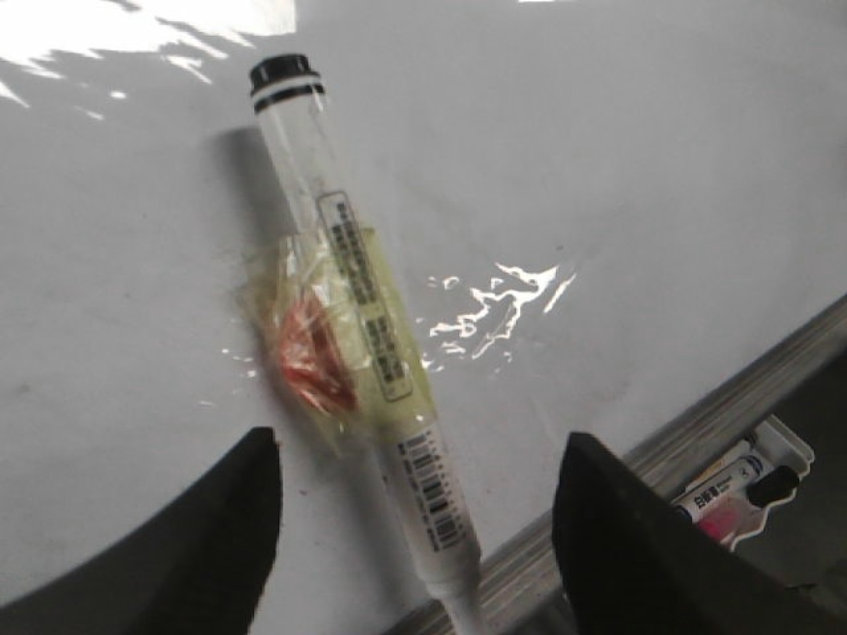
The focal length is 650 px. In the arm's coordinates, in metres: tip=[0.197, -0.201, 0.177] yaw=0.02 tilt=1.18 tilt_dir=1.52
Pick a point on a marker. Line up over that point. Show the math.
Marker: pixel (357, 318)
Spot straight below the gripper: (401, 532)
Gap right in the picture: about -0.014 m
Gap up in the picture: about 0.026 m
Picture right, in the arm's axes = (cos(yaw), sin(yaw)) = (cos(0.02), sin(0.02)) = (1.000, 0.020)
Picture up, in the arm's axes = (-sin(yaw), cos(yaw)) = (-0.020, 1.000)
Move = gap right * picture right + gap up * picture up = -0.014 * (1.000, 0.020) + 0.026 * (-0.020, 1.000) = (-0.015, 0.026) m
Goal = tip + move = (0.197, -0.201) + (-0.015, 0.026) = (0.182, -0.175) m
Length of the move = sqrt((-0.015)^2 + 0.026^2) = 0.030 m
Lined up to begin with (within 0.02 m)? 0.030 >= 0.02, so no
